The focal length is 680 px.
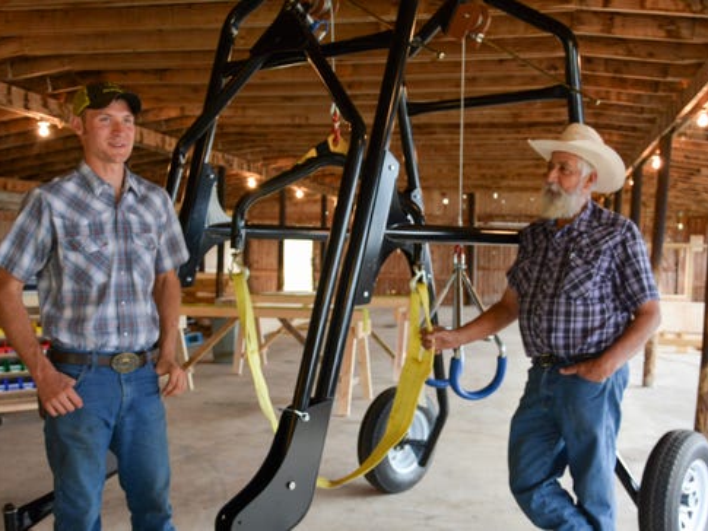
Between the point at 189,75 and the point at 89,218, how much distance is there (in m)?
5.46

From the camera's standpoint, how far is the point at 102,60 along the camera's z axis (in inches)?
267

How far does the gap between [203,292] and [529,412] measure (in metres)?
8.67

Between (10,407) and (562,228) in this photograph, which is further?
(10,407)

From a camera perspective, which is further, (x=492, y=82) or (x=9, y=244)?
(x=492, y=82)

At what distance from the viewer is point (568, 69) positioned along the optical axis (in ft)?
9.69

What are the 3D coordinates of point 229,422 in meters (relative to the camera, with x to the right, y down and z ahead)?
(-1.06, 1.34, 5.85)

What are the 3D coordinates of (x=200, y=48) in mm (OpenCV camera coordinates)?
(-1338, -1894, 5980)

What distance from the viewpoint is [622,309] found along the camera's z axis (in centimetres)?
240

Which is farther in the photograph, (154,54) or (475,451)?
(154,54)

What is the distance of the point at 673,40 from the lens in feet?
17.2

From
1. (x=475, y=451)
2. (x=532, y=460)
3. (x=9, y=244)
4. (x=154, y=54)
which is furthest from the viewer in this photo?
(x=154, y=54)

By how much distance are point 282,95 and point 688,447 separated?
21.0 ft

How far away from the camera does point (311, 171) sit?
7.95ft

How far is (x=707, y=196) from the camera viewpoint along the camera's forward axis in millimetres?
17157

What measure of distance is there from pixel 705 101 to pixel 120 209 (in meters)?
6.17

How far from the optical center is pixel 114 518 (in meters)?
3.65

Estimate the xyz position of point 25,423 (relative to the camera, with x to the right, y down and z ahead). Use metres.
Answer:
(-2.71, 1.31, 5.68)

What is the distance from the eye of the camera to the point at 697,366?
9.16 metres

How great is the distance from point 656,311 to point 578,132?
702 mm

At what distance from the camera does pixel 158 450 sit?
7.55ft

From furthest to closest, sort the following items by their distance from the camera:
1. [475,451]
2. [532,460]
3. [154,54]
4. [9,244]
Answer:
[154,54] → [475,451] → [532,460] → [9,244]

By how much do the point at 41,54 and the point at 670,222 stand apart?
60.5ft
